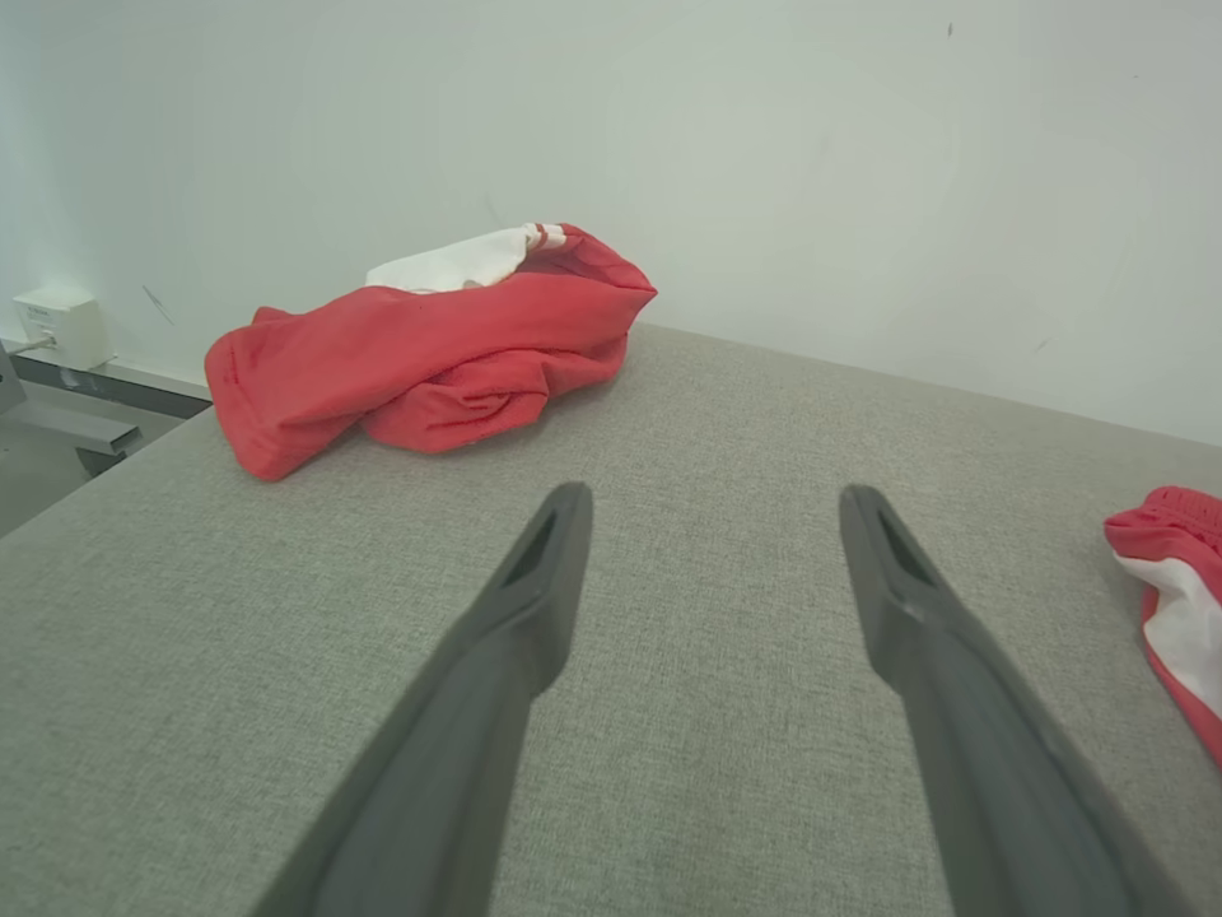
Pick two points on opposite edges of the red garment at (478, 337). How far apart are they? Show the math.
True size ≈ 23.6 cm
Opposite edges: (219, 419), (651, 284)
Size in pixels = √((651 - 219)² + (419 - 284)²) = 453 px
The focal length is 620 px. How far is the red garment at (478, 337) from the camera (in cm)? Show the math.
Distance from the camera = focal length · true size / size in pixels = 620 · 23.6 / 453 = 32.3 cm
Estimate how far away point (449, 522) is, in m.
0.266
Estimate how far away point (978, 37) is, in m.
0.505
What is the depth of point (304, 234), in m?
0.685
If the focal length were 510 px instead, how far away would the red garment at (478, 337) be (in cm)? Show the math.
Distance from the camera = focal length · true size / size in pixels = 510 · 23.6 / 453 = 26.6 cm
